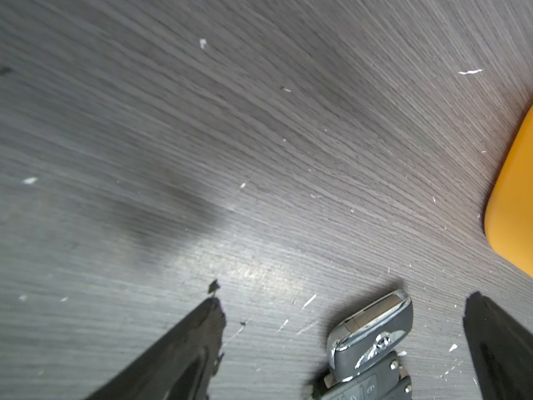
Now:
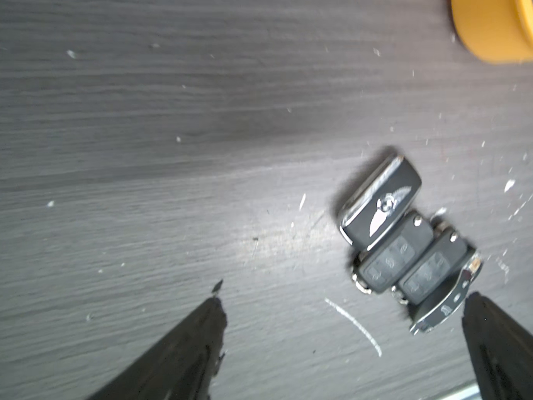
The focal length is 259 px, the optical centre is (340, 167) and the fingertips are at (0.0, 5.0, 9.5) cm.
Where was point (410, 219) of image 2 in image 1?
[388, 360]
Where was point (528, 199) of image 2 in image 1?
[458, 364]
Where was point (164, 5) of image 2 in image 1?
[319, 64]
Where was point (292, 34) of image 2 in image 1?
[392, 151]
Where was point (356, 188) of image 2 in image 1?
[359, 308]
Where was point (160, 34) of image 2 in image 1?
[297, 83]
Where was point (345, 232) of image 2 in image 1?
[333, 354]
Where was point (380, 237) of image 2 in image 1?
[361, 371]
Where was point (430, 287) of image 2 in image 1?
out of view
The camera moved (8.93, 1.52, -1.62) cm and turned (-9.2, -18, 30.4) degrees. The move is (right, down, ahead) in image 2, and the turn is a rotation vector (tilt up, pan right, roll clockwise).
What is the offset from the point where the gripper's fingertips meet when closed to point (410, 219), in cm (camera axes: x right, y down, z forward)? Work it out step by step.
Match in image 1: (388, 360)
Lens distortion: small
Corrected for the turn = (388, 360) rotated by (9.2, 18, -30.4) degrees = (560, 255)
Disparity in x = 560 - 410 = 150 px
Pixels from centre = 560 - 340 = 220 px
Depth = (focal length · move right - pixels from centre · move ahead) / disparity = (259 · 8.93 - 220 · (-1.62)) / 150 = (2312.87 - (-356.4)) / 150 = 2669.27 / 150 = 17.8 cm
Right of the camera ≈ 4.8 cm
Down from the camera ≈ 3.3 cm
From the fingertips = (right, down, depth) - fingertips = (4.8, 3.3, 17.8) - (0.0, 5.0, 9.5) = (4.8, -1.7, 8.3) cm
If I closed now, would that point be between the fingertips? no
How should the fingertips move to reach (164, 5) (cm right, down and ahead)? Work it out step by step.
Match in image 1: (319, 64)
Lens distortion: small
Corrected for the turn = (319, 64) rotated by (9.2, 18, -30.4) degrees = (334, 21)
Disparity in x = 334 - 164 = 170 px
Pixels from centre = 334 - 340 = -6 px
Depth = (focal length · move right - pixels from centre · move ahead) / disparity = (259 · 8.93 - (-6) · (-1.62)) / 170 = (2312.87 - 9.72) / 170 = 2303.15 / 170 = 13.5 cm
Right of the camera ≈ -9.2 cm
Down from the camera ≈ -7.9 cm
From the fingertips = (right, down, depth) - fingertips = (-9.2, -7.9, 13.5) - (0.0, 5.0, 9.5) = (-9.2, -12.9, 4.0) cm
If I closed now, would that point be between the fingertips? no
